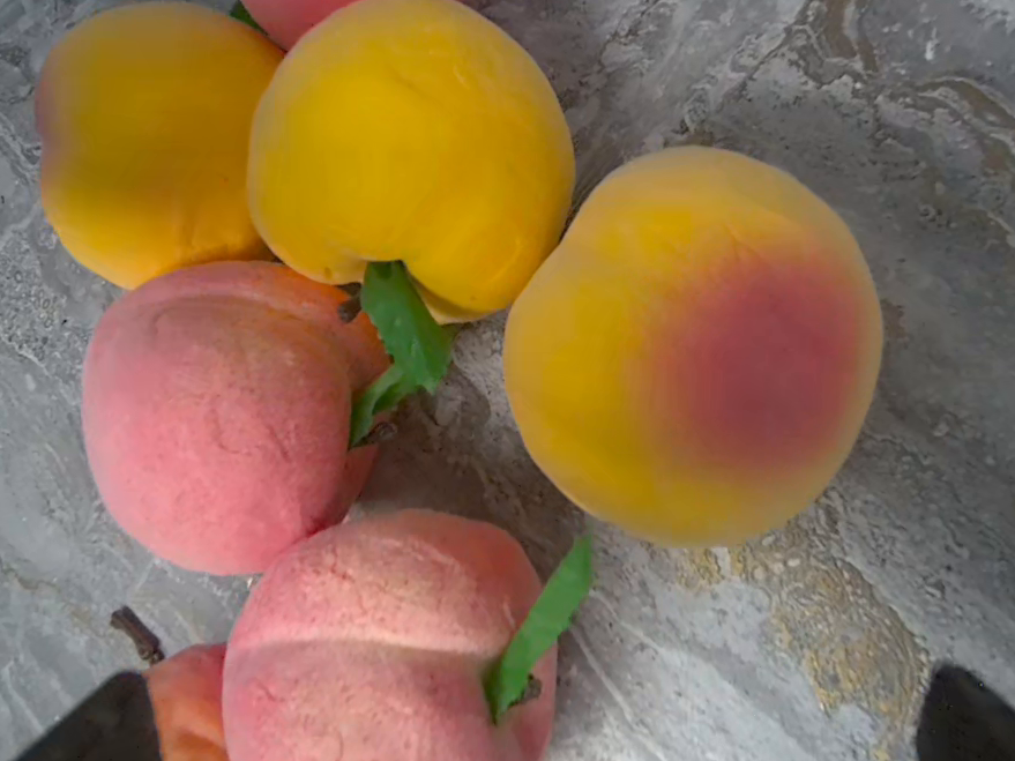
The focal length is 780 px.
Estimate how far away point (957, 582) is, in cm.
17.9
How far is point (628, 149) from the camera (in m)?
0.227
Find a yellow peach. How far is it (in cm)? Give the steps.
Pixel: (691, 335)
Edge pixels: (591, 512), (810, 190)
Apparent span = sqrt((810 - 591)^2 + (512 - 190)^2) = 389 px
True span ≈ 7.2 cm
Distance from the camera = focal length * true span / apparent span = 780 * 7.2 / 389 = 14.4 cm
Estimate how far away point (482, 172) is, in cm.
17.4
